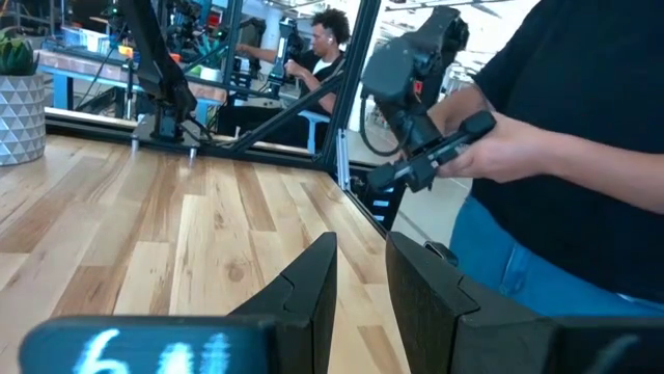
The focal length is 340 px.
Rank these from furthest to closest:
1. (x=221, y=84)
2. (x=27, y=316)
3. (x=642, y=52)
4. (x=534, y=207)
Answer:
(x=221, y=84) > (x=534, y=207) > (x=642, y=52) > (x=27, y=316)

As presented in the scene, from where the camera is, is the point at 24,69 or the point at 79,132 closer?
the point at 24,69

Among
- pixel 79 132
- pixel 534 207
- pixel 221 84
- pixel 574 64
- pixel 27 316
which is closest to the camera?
pixel 27 316

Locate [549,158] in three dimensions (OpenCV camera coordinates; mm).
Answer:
(223, -32, 346)

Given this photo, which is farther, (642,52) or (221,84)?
(221,84)

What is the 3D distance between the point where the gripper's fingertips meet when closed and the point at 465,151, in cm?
29.9

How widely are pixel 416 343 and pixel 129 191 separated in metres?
0.531

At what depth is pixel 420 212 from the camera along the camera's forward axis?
3.220m

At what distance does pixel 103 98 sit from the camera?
89.45 inches

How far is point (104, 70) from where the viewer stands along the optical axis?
1489 millimetres

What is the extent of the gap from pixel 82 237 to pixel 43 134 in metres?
0.267

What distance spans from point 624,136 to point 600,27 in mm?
131

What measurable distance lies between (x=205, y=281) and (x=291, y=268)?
0.323 meters

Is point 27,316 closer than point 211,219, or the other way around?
point 27,316

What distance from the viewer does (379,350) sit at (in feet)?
1.093

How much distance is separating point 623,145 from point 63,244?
2.002 feet

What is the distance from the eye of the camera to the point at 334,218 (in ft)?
1.959

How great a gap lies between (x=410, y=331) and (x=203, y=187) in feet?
1.803

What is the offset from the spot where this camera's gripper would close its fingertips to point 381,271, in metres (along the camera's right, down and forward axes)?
(0.056, 0.096, 0.363)

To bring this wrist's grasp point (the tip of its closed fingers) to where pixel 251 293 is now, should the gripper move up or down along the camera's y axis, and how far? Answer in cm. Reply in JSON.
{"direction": "down", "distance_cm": 9.3}

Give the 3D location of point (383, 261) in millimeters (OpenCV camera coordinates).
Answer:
(73, 106, 499)

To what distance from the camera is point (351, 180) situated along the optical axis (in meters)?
0.860

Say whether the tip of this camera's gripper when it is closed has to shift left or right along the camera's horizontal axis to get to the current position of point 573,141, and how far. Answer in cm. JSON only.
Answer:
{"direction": "right", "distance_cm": 23.7}

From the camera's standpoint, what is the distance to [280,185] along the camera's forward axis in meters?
0.675

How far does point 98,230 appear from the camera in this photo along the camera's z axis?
0.395 metres

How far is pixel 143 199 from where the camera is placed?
1.594 feet

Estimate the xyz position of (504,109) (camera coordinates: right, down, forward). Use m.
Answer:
(0.256, -0.120, 0.502)
